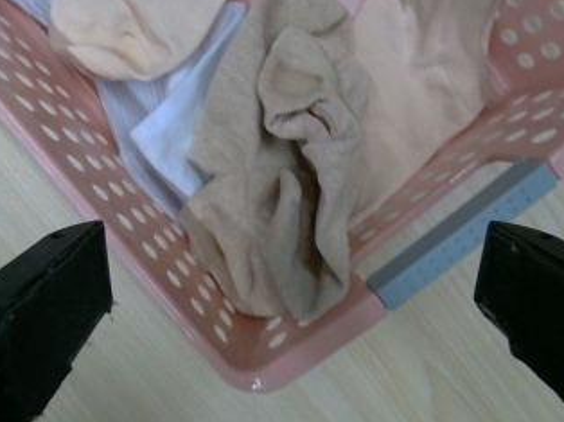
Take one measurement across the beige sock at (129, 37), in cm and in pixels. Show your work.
Physical span ≈ 7.5 cm
Endpoints: (51, 37), (202, 37)
Span in the image = 202 - 51 = 151 px
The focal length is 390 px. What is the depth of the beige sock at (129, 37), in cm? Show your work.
Depth = focal length * physical span / span in the image = 390 * 7.5 / 151 = 19.4 cm
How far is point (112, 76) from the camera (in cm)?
19.1
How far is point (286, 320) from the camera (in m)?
0.170
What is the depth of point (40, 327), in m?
0.066
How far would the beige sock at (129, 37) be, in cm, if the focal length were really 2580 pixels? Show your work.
Depth = focal length * physical span / span in the image = 2580 * 7.5 / 151 = 128.1 cm
